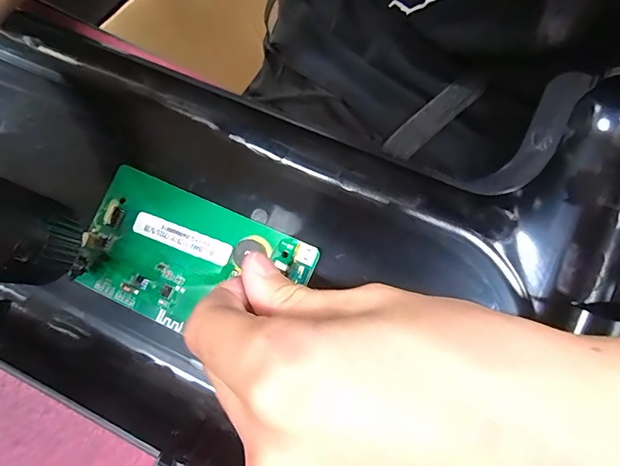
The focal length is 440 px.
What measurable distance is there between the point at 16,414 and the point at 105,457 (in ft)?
0.166

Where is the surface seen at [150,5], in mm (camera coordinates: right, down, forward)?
(-186, -265, 516)

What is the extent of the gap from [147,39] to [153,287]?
16.81 inches

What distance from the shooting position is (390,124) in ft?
1.251

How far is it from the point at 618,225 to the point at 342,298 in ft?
0.395

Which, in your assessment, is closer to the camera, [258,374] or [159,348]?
[258,374]

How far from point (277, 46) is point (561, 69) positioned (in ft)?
0.790

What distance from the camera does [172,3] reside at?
1.739 feet

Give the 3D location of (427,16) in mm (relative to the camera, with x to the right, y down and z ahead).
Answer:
(87, -161, 333)

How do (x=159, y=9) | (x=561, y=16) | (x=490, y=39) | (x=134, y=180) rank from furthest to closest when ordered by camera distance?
(x=159, y=9), (x=490, y=39), (x=561, y=16), (x=134, y=180)

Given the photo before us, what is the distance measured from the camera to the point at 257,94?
1.410 feet

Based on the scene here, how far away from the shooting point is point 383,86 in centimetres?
38.8

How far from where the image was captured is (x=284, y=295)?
15.4 cm

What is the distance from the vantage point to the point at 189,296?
0.201 m

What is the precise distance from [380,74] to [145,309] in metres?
0.289

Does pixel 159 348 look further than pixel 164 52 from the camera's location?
No

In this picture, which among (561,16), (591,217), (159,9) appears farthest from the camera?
(159,9)

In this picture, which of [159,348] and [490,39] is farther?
[490,39]

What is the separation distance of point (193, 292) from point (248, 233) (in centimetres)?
3.7

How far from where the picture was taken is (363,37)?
0.390 m

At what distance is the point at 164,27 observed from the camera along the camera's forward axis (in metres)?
0.533

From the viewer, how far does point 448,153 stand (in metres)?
0.393

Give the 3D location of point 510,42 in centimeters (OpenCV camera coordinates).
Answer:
(13.6, -12.9, 30.6)
